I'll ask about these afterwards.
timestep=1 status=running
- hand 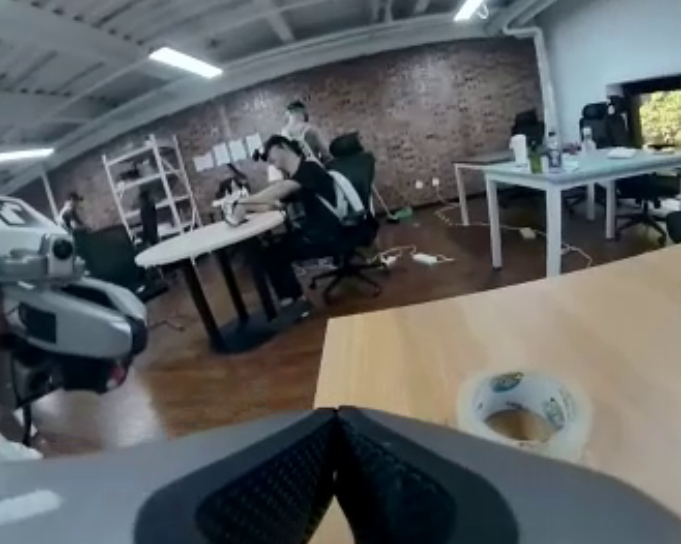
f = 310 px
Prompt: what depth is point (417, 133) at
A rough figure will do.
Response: 3.9 m

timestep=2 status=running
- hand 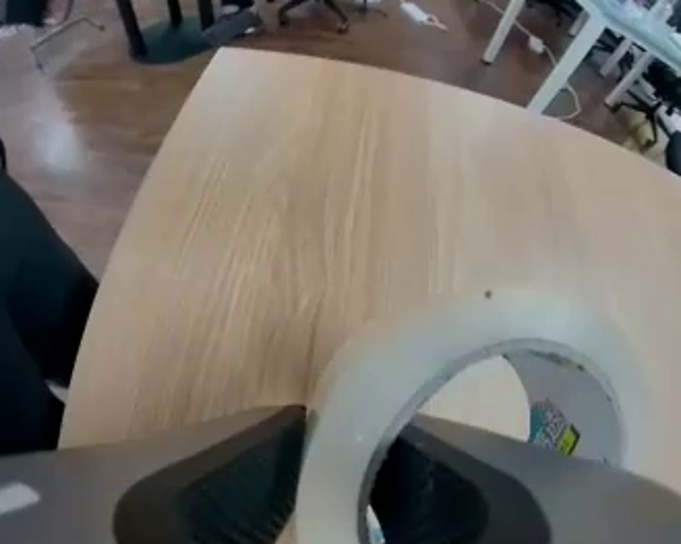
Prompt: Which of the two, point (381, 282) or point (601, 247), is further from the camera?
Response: point (601, 247)

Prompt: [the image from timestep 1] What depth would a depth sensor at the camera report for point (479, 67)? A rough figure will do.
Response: 3.4 m

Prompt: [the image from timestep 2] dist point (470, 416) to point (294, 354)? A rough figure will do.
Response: 0.1 m

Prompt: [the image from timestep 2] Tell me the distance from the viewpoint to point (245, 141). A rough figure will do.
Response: 0.2 m

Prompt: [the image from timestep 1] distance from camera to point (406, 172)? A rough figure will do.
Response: 4.1 m

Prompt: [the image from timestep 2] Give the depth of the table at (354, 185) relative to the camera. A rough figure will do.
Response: 0.2 m

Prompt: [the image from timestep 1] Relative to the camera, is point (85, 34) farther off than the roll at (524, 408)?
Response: yes

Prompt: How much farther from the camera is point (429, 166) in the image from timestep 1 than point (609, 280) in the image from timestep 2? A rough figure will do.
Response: 3.8 m

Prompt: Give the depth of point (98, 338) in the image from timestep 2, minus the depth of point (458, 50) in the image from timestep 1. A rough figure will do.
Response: -3.2 m

